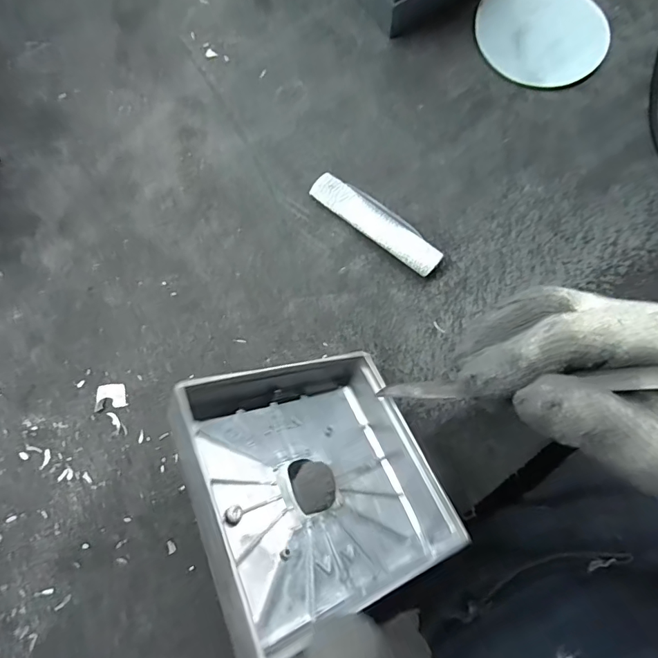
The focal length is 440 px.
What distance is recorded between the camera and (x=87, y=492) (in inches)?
12.73

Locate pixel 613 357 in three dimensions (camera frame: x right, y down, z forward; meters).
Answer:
(0.131, 0.013, 0.197)

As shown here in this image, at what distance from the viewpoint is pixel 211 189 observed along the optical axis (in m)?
0.363

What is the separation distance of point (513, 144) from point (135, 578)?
444 millimetres

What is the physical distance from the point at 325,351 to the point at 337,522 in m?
0.123

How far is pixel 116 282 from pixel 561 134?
39.3 centimetres

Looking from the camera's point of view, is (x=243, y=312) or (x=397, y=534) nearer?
(x=397, y=534)

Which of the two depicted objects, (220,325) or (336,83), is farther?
(336,83)

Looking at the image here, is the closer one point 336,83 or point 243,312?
point 243,312

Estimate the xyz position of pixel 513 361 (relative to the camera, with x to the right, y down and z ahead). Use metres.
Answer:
(0.089, 0.016, 0.208)

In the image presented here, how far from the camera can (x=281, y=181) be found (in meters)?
0.363

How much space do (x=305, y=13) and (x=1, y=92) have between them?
0.893 ft

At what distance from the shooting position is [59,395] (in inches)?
13.17

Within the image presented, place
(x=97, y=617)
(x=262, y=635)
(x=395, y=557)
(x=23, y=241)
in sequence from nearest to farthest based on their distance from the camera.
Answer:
(x=262, y=635) → (x=395, y=557) → (x=97, y=617) → (x=23, y=241)

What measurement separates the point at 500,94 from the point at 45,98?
1.294 ft

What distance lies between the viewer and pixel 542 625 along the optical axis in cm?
30.6

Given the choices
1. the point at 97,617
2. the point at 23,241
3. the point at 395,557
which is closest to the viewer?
the point at 395,557

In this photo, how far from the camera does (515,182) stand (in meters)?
0.360

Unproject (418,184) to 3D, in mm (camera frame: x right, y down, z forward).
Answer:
(75, -120, 358)

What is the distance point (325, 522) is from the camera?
255mm

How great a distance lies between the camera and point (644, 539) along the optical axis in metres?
0.342

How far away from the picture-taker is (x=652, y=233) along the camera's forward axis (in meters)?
0.346

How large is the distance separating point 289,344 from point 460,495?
0.165 metres
